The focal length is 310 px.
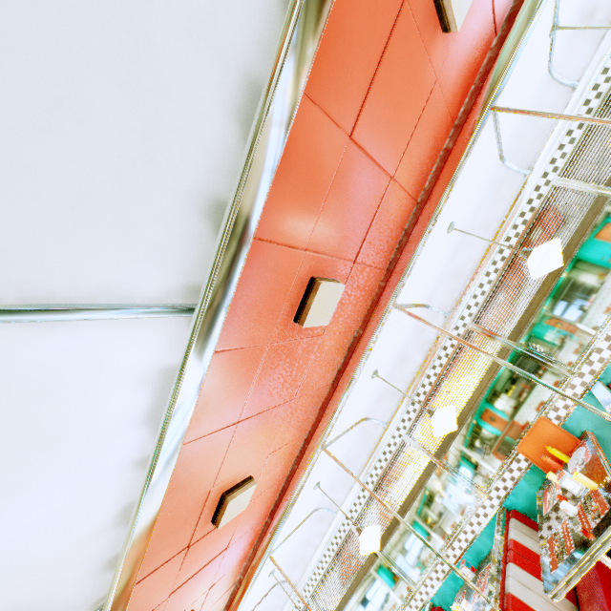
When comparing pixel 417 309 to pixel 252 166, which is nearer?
pixel 252 166

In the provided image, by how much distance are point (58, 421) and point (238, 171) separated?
108cm

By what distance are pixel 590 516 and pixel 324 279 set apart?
295cm

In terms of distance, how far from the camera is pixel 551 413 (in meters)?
3.74

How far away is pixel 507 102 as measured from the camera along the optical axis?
297 centimetres

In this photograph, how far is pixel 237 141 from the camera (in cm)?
109

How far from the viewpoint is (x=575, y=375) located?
11.8 feet

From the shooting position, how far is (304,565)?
5.80 metres

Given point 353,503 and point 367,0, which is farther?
point 353,503

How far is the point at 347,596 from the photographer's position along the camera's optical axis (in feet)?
17.5

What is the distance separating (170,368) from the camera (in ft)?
4.43

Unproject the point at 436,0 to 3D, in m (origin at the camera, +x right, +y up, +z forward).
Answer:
(0.71, 1.66, 1.66)

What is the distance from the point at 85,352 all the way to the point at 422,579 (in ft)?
19.6

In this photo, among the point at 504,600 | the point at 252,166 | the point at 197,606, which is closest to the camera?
the point at 252,166

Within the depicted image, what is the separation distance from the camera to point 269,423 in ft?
8.61

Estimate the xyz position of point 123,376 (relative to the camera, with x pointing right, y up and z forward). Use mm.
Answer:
(-709, -277, 1190)

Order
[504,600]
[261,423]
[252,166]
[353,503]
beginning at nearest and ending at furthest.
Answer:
[252,166]
[261,423]
[504,600]
[353,503]

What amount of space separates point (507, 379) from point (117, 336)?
4533 millimetres

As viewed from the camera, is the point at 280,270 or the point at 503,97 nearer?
the point at 280,270

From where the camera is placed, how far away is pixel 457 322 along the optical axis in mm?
4336

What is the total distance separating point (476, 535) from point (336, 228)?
4.77 meters

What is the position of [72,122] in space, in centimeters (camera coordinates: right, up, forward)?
(-57, 45, 75)

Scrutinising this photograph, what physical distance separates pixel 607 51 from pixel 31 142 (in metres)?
5.33
